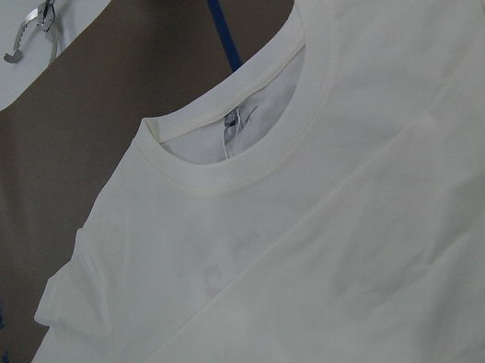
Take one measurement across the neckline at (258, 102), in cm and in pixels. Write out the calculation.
Actual span ~ 17.3 cm
Endpoints: (165, 175), (330, 47)
Span in pixels = sqrt((330 - 165)**2 + (175 - 47)**2) = 209 px
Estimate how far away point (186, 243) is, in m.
0.358
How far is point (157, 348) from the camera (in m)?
0.363
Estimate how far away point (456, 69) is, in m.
0.258
